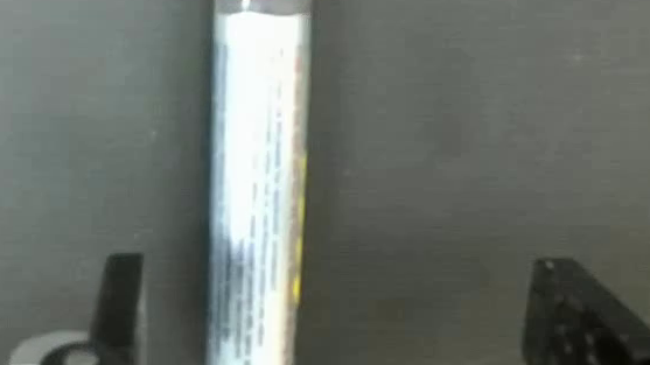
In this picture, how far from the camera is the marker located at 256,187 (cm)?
16.4
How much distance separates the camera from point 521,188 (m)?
0.191
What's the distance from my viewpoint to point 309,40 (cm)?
16.5
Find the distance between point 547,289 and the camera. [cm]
16.5
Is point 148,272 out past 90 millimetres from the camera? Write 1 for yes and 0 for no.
1
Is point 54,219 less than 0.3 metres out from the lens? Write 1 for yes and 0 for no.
1
